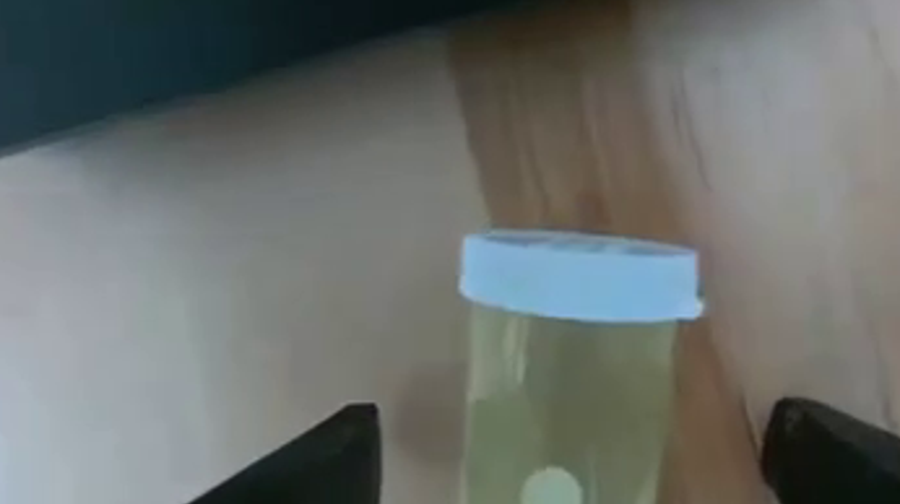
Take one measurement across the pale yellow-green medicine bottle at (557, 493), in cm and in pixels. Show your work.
True span ≈ 2.5 cm
Edges: (461, 491), (656, 496)
Span in the image = √((656 - 461)² + (496 - 491)²) = 195 px
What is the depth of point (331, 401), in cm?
11.3
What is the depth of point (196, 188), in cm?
11.2
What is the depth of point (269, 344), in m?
0.11
